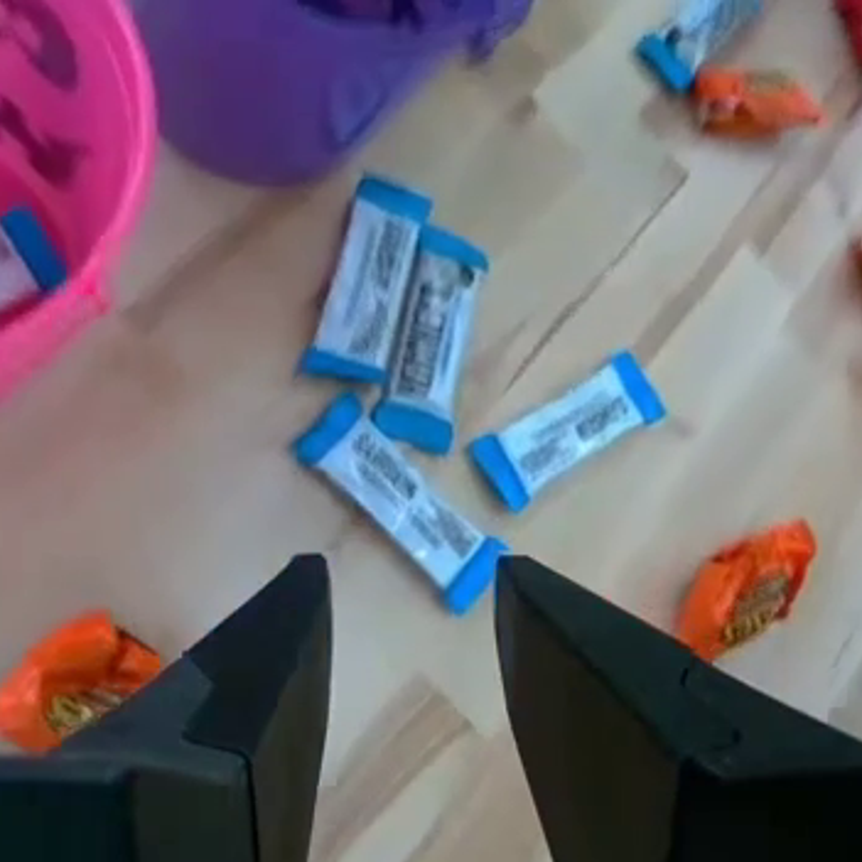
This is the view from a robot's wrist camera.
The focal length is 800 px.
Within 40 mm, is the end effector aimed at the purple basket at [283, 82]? No.
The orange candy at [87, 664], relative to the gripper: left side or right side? left
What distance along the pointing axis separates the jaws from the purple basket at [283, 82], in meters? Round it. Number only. 0.17
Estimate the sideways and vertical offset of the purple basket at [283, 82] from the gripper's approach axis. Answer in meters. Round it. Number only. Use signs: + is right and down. [-0.03, -0.08]
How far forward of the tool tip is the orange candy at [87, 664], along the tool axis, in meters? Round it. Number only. 0.12
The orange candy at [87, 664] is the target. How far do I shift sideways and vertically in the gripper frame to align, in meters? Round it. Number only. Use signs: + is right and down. [-0.09, 0.10]
